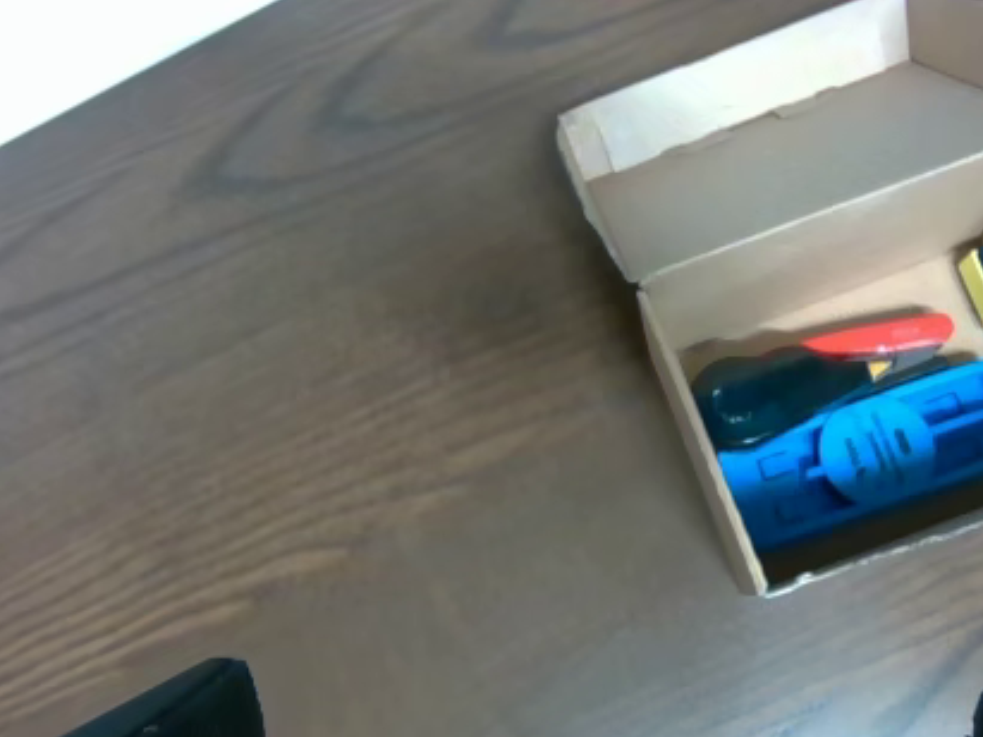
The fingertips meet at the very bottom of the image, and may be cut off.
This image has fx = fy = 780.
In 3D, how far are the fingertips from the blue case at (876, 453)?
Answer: ~11.9 in
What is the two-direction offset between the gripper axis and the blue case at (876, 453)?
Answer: right 5.0 in; down 3.9 in
